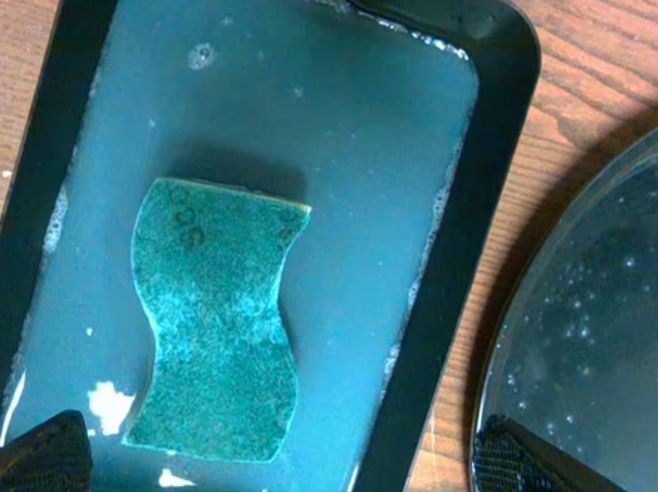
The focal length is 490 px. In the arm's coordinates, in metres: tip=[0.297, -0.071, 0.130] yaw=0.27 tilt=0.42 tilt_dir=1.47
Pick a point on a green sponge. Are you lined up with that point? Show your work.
Green sponge: pixel (221, 320)
Spot straight below the gripper: (240, 332)
Error right in the image ≈ -0.008 m
Error up in the image ≈ 0.005 m
Image right, in the arm's axes = (cos(yaw), sin(yaw)) = (cos(0.27), sin(0.27)) = (0.964, 0.267)
Image up, in the arm's axes = (-sin(yaw), cos(yaw)) = (-0.267, 0.964)
Move = error right * image right + error up * image up = -0.008 * (0.964, 0.267) + 0.005 * (-0.267, 0.964) = (-0.009, 0.003) m
Target = tip + move = (0.297, -0.071) + (-0.009, 0.003) = (0.288, -0.068) m
Length of the move = sqrt((-0.009)^2 + 0.003^2) = 0.009 m
Lined up (within 0.02 m)? 0.009 < 0.02, so yes
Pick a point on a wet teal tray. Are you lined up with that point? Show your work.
Wet teal tray: pixel (481, 223)
Spot straight below the gripper: (240, 332)
Error right in the image ≈ 0.110 m
Error up in the image ≈ 0.046 m
Image right, in the arm's axes = (cos(yaw), sin(yaw)) = (cos(0.27), sin(0.27)) = (0.964, 0.267)
Image up, in the arm's axes = (-sin(yaw), cos(yaw)) = (-0.267, 0.964)
Move = error right * image right + error up * image up = 0.110 * (0.964, 0.267) + 0.046 * (-0.267, 0.964) = (0.094, 0.074) m
Target = tip + move = (0.297, -0.071) + (0.094, 0.074) = (0.391, 0.003) m
Length of the move = sqrt(0.094^2 + 0.074^2) = 0.120 m
Lined up (within 0.02 m)? 0.120 >= 0.02, so no
